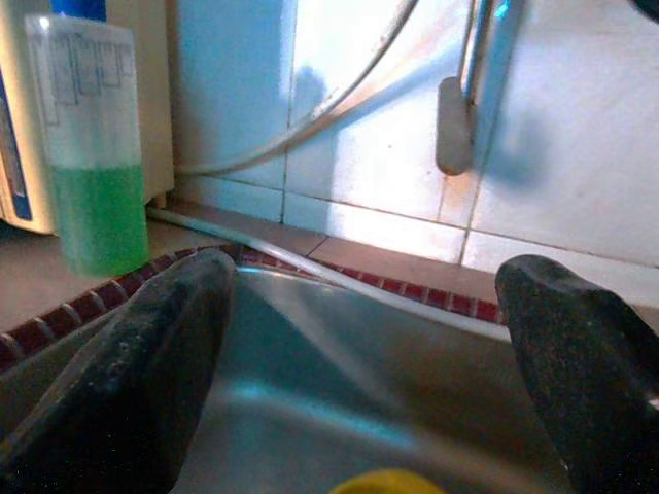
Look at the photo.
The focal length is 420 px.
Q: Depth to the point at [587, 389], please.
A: 2.6 inches
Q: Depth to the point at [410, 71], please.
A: 14.2 inches
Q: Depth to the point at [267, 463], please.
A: 13.8 inches
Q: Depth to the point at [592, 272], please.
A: 14.4 inches
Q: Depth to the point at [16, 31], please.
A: 10.6 inches
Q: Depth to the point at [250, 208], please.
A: 18.3 inches
